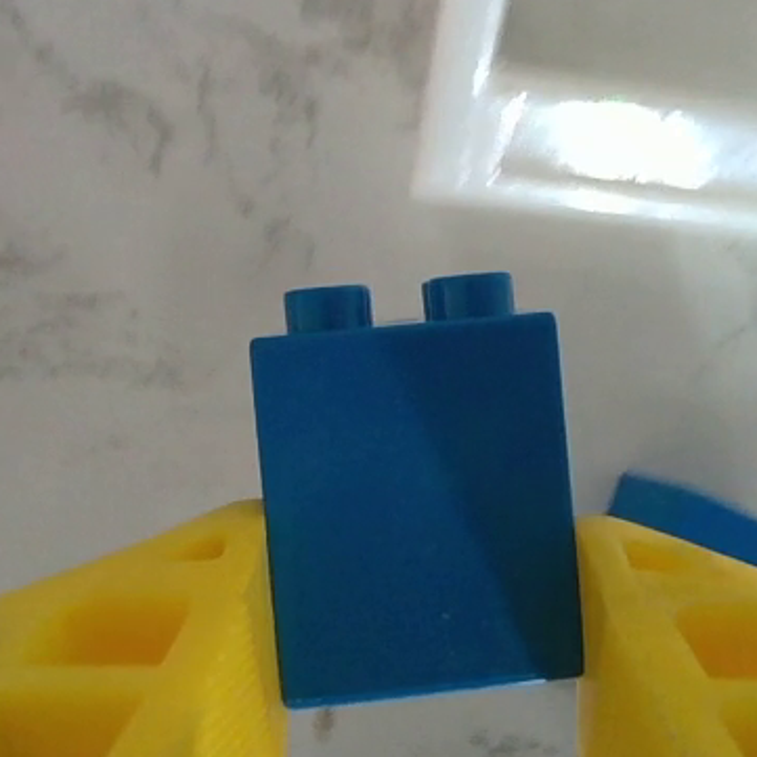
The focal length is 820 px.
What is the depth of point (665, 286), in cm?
19.5
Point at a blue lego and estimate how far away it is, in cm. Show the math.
Position in the image: (409, 504)
Endpoints: (402, 326), (435, 693)
Size in pixels = sqrt((435 - 402)**2 + (693 - 326)**2) = 368 px
Actual size ~ 3.8 cm
Distance = focal length * actual size / size in pixels = 820 * 3.8 / 368 = 8.5 cm
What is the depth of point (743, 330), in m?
0.196
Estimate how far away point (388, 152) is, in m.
0.189
